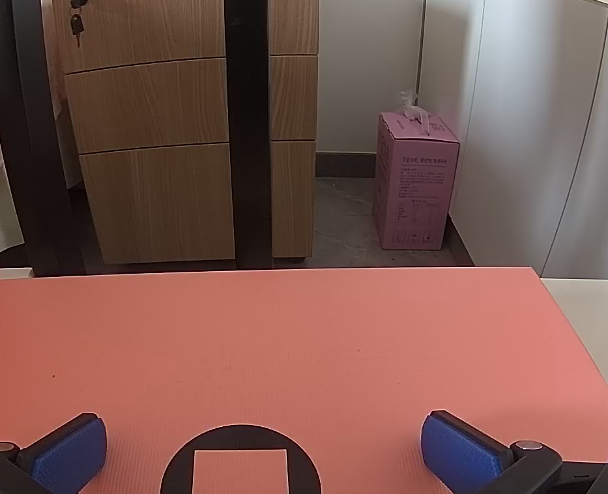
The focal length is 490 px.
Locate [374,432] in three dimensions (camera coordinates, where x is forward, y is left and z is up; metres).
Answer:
(0.149, -0.024, -0.060)

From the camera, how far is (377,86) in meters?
1.12

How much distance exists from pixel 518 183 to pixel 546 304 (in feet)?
1.61

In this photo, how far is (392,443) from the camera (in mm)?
146

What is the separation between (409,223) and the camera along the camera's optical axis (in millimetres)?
953

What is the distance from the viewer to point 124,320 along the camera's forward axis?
19.2cm

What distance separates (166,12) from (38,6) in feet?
1.48

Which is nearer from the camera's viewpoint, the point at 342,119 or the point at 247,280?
the point at 247,280

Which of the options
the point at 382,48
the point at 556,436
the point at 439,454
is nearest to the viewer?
the point at 439,454

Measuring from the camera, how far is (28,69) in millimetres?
224

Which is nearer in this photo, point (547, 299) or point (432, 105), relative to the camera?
point (547, 299)

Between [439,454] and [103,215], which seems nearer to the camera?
[439,454]

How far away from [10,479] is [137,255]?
82.7cm

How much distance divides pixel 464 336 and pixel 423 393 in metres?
0.04

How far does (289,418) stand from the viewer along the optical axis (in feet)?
0.50

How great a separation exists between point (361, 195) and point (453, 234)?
302mm

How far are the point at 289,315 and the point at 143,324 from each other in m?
0.06

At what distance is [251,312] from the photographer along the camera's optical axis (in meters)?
0.20

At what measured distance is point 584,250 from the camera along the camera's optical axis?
0.48 metres

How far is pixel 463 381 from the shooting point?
16.9 cm

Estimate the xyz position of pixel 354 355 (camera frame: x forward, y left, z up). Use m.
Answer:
(0.179, -0.019, -0.041)

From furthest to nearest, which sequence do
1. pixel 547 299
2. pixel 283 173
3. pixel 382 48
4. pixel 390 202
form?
1. pixel 382 48
2. pixel 390 202
3. pixel 283 173
4. pixel 547 299

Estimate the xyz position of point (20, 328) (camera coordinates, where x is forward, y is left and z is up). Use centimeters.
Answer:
(18.6, 12.5, -3.3)
